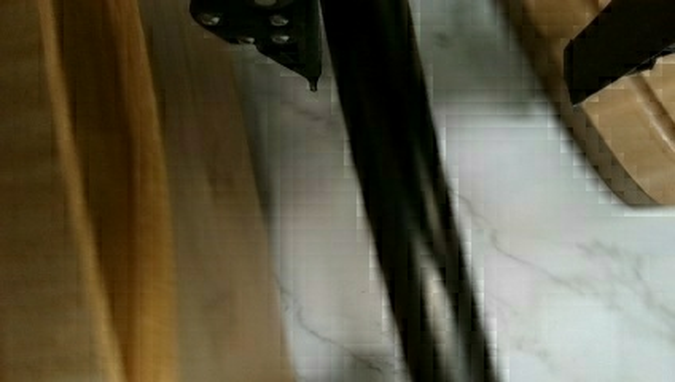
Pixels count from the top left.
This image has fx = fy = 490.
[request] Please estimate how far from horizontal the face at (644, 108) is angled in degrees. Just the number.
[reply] 2
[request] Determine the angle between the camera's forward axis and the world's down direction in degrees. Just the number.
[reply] 6
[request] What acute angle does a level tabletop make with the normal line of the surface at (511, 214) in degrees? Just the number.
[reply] 90
